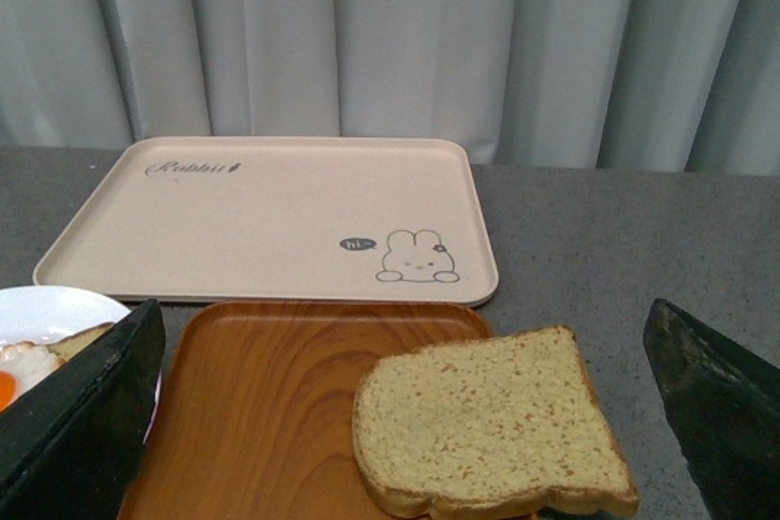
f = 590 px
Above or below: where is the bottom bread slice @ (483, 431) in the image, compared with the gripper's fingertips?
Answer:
below
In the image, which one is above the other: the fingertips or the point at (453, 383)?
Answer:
the fingertips
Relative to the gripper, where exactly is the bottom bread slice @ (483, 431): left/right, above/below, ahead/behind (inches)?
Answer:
right by 2.7 in, down by 8.4 in and forward by 5.4 in
